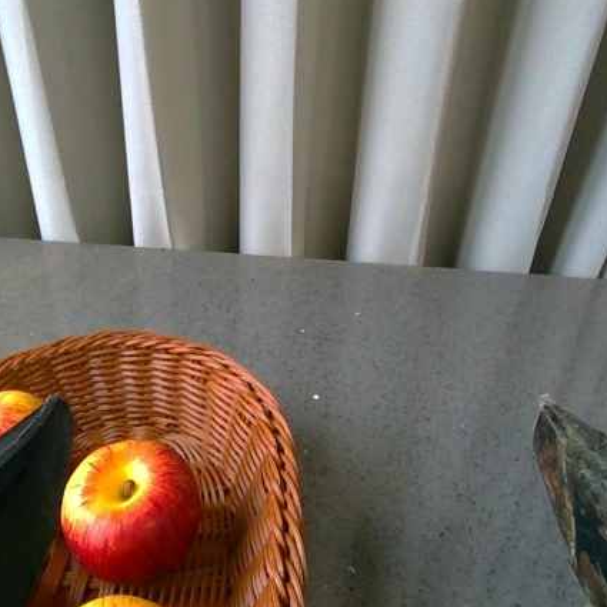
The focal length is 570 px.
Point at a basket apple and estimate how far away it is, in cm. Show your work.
Position in the image: (130, 510)
Edges: (131, 440), (131, 583)
Apparent size = 583 − 440 = 143 px
Real size ≈ 6.9 cm
Depth = focal length × real size / apparent size = 570 × 6.9 / 143 = 27.5 cm
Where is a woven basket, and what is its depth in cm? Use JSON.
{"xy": [130, 383], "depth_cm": 41.4}
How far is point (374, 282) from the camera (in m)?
0.63
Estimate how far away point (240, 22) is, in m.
0.58
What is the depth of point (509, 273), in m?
0.65
